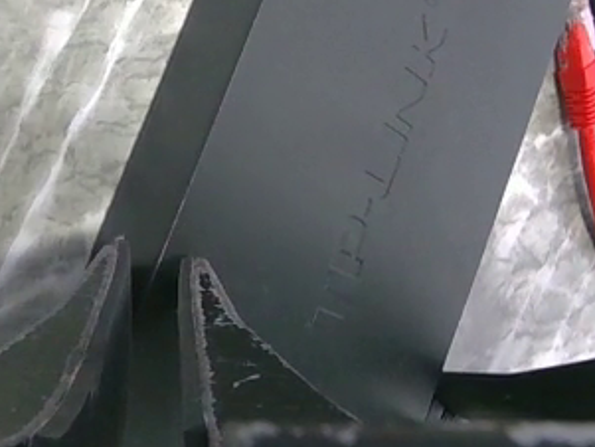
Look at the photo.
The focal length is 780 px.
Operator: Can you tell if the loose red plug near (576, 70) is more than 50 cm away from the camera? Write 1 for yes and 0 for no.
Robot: 0
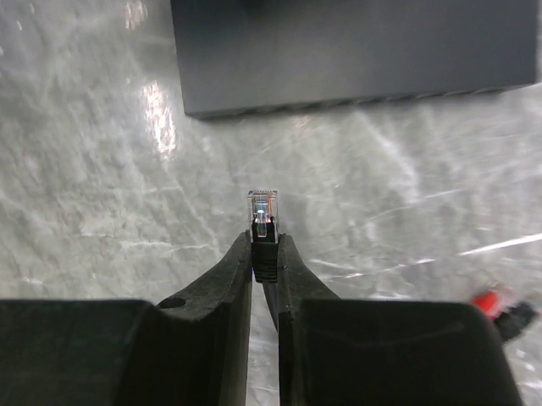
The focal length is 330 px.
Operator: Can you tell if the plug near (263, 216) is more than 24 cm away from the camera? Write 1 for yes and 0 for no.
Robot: 0
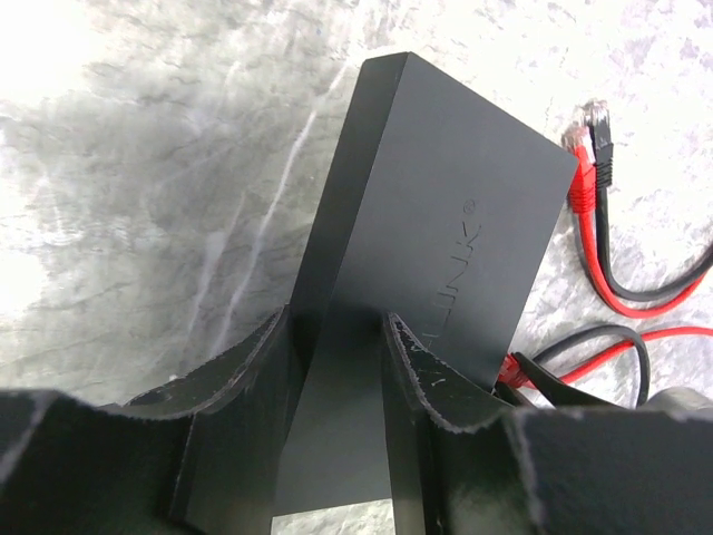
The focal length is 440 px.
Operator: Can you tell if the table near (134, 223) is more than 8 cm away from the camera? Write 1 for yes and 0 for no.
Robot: 1
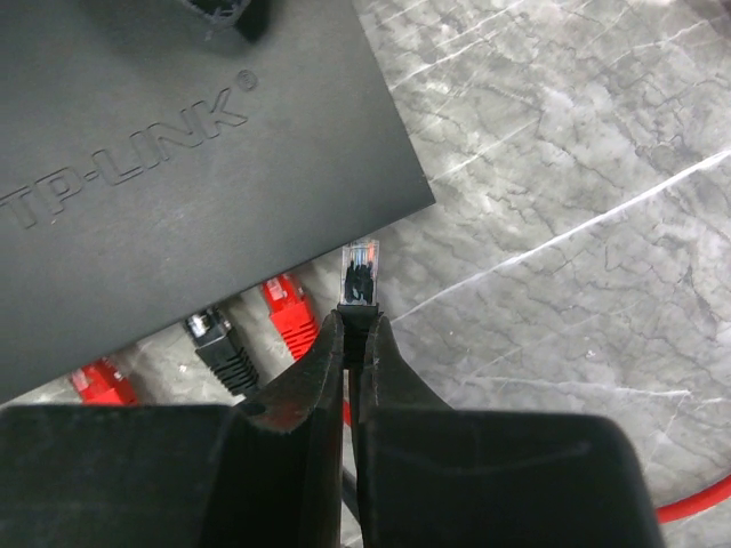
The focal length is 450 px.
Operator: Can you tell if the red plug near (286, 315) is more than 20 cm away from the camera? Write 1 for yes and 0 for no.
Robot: 0
